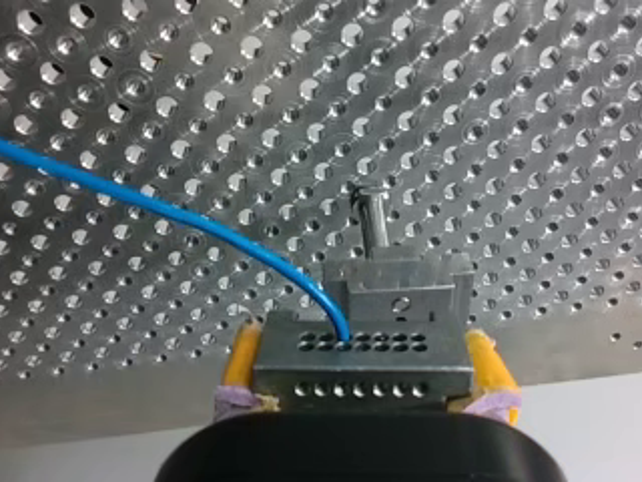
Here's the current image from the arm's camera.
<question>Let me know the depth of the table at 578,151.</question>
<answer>About 27.5 cm.</answer>
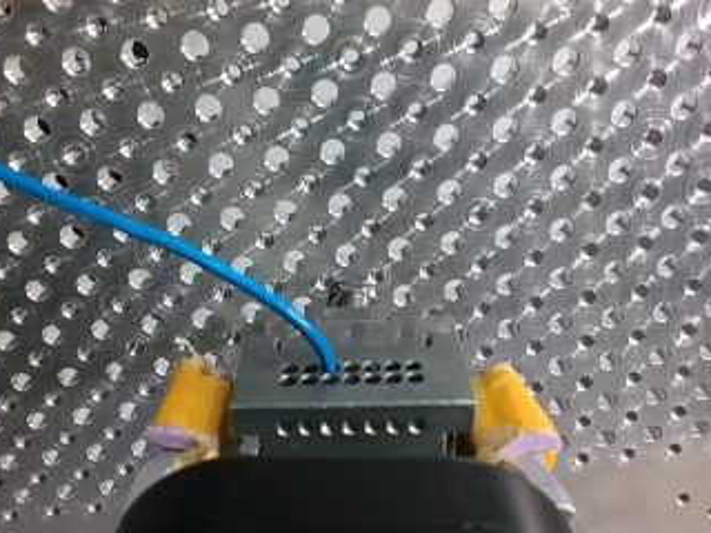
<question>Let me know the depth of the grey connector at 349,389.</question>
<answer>About 11.5 cm.</answer>
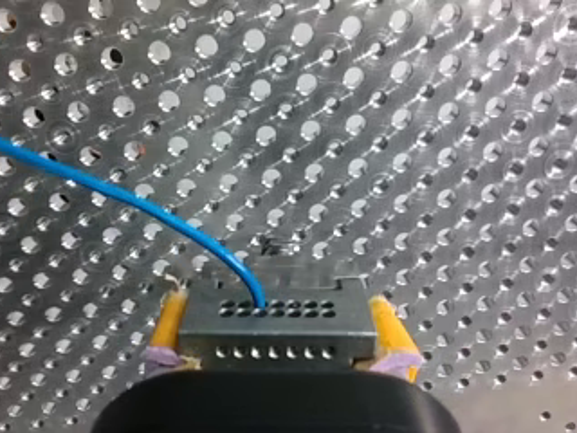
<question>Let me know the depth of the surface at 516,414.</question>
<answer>About 31.0 cm.</answer>
